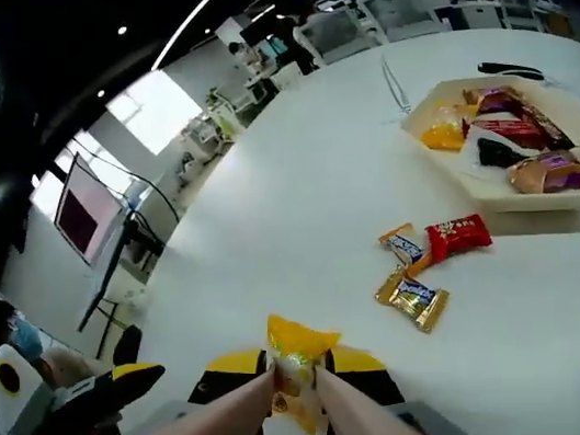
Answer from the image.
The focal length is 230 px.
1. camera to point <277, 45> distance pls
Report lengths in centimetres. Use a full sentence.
Relative to the camera, point <277, 45> sits at a depth of 291.7 cm.
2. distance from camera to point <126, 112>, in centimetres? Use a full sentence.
Looking through the camera, point <126, 112> is about 359.6 cm away.
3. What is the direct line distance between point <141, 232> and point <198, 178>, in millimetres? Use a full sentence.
A straight line from point <141, 232> to point <198, 178> would be 3746 mm long.
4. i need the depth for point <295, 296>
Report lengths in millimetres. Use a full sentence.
From where the picture was taken, point <295, 296> is about 181 mm away.
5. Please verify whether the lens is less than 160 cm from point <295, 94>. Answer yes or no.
Yes
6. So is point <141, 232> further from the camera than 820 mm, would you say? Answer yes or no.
No
